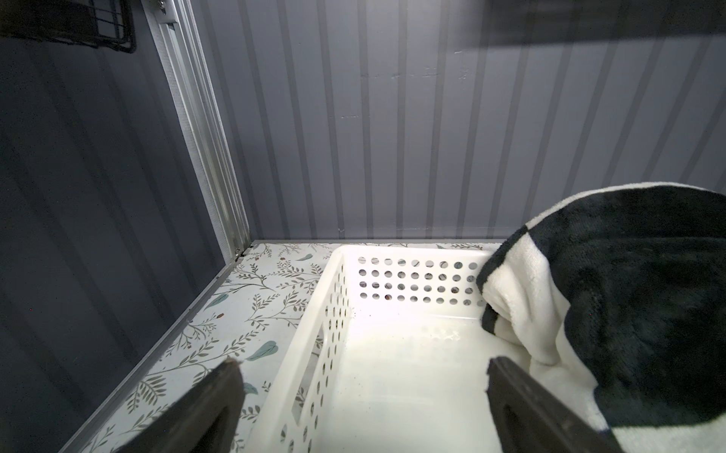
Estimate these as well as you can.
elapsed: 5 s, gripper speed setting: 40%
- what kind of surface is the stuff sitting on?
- A white surface with a leafy botanical print, next to grey ribbed panel walls.
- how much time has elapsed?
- 5 s
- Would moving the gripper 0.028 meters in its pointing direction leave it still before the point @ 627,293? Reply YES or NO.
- YES
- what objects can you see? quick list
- A white plastic basket, a dark grey and white fuzzy cloth, part of a black wire rack, and two dark gripper fingers.
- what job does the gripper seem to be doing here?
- Probably handling a cloth at a basket
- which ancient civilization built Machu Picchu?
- Machu Picchu was built by the Inca in the 15th century.
